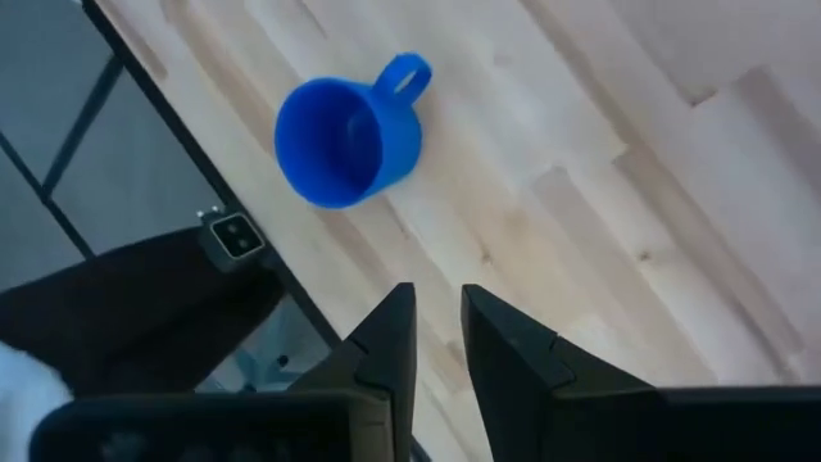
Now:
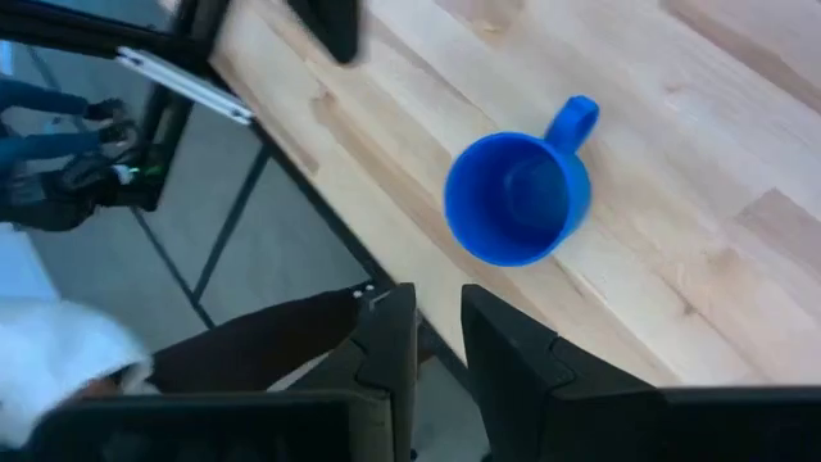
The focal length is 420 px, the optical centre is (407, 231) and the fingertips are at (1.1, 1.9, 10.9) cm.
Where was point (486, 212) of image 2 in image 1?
[322, 152]
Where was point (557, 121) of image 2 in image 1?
[383, 75]
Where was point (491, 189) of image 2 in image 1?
[323, 131]
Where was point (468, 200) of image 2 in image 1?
[299, 141]
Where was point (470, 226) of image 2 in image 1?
[299, 166]
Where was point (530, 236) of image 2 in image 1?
[357, 182]
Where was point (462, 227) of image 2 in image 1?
[290, 167]
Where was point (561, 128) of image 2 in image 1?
[387, 83]
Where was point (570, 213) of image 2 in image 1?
[382, 165]
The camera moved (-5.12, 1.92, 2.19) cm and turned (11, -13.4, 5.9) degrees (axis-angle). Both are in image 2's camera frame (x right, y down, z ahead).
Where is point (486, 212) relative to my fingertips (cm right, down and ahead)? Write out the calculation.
Match in image 1: (322, 152)
Lens distortion: small
Without the rotation = (322, 152) rotated by (-11, 13.4, -5.9) degrees = (419, 238)
Shift in x = 419 - 486 = -67 px
Pixels from centre = 419 - 407 = 12 px
Depth = (focal length * move right - pixels from centre * move ahead) / shift = (420 * (-5.12) - 12 * 2.19) / (-67) = (-2150.4 - 26.28) / (-67) = -2176.68 / (-67) = 32.5 cm
Right of the camera = (x - centre x) * depth / focal length = (486 - 407) * 32.5 / 420 = 6.1 cm
Down from the camera = (y - centre y) * depth / focal length = (212 - 231) * 32.5 / 420 = -1.5 cm
Offset = (right, down, depth) - fingertips = (6.1, -1.5, 32.5) - (1.1, 1.9, 10.9) = (5.0, -3.4, 21.6) cm
If I closed now, would that point be between the fingertips? no
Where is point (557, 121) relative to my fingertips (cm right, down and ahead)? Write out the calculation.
Match in image 1: (383, 75)
Lens distortion: small
Without the rotation = (383, 75) rotated by (-11, 13.4, -5.9) degrees = (470, 159)
Shift in x = 470 - 557 = -87 px
Pixels from centre = 470 - 407 = 63 px
Depth = (focal length * move right - pixels from centre * move ahead) / shift = (420 * (-5.12) - 63 * 2.19) / (-87) = (-2150.4 - 137.97) / (-87) = -2288.37 / (-87) = 26.3 cm
Right of the camera: about 9.5 cm
Down from the camera: about -7.0 cm
Offset = (right, down, depth) - fingertips = (9.5, -7.0, 26.3) - (1.1, 1.9, 10.9) = (8.4, -8.9, 15.4) cm
If I closed now, would that point be between the fingertips? no
